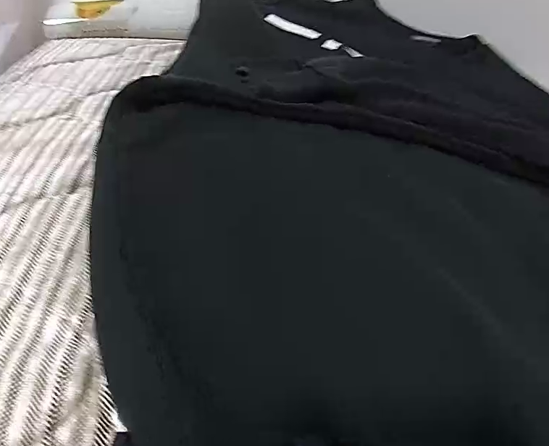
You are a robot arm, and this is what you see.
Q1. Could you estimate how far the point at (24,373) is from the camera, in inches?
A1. 4.8 in

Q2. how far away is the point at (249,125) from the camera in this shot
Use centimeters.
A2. 27.4 cm

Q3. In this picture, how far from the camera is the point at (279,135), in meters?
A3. 0.271 m

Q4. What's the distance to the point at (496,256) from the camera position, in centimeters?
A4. 21.3 cm

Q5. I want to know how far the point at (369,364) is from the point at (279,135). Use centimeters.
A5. 16.6 cm

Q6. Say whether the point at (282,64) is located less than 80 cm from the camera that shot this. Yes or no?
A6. Yes

